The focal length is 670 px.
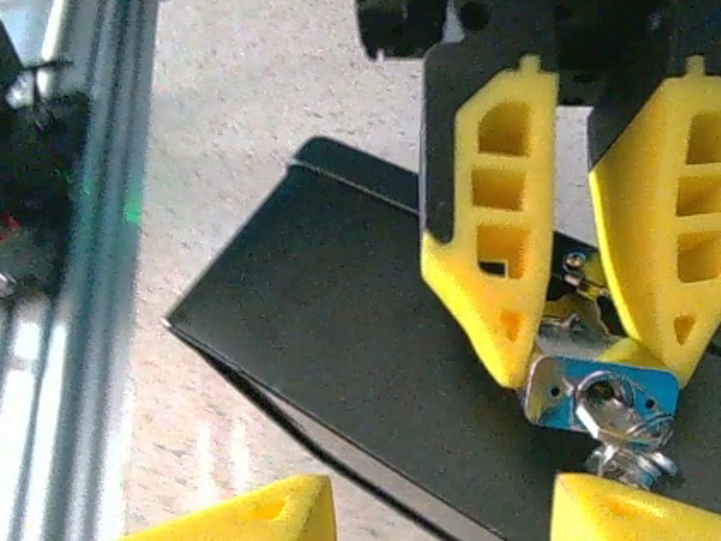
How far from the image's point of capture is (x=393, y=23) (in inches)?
6.02

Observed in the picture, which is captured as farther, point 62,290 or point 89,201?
point 89,201

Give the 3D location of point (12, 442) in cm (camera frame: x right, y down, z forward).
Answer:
(-20.2, 10.1, 41.5)

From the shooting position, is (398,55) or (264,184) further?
(264,184)

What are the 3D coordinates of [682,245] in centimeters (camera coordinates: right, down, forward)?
(6.7, -0.5, 13.2)

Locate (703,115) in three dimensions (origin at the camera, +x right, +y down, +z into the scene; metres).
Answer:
(0.066, -0.030, 0.123)

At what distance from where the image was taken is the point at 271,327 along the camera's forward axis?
0.674ft

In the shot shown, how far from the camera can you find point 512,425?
17.1cm

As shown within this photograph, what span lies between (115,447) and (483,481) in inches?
11.51

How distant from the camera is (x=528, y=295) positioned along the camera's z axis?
0.430 ft

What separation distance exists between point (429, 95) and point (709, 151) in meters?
0.06

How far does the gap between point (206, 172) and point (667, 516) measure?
1.533ft

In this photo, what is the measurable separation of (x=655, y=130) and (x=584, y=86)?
43mm

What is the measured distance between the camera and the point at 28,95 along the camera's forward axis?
0.59 meters

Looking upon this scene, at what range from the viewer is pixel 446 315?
0.634 feet

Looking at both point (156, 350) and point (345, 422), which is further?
point (156, 350)

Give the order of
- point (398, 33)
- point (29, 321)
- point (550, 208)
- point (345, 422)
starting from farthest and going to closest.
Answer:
point (29, 321) → point (345, 422) → point (398, 33) → point (550, 208)

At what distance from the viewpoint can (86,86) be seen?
1.939ft

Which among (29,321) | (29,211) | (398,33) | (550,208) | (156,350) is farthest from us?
(29,211)

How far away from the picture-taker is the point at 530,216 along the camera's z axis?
128 millimetres

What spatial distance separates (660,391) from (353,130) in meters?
0.39

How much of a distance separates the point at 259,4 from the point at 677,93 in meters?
0.55

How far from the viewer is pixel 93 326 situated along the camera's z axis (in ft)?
1.49
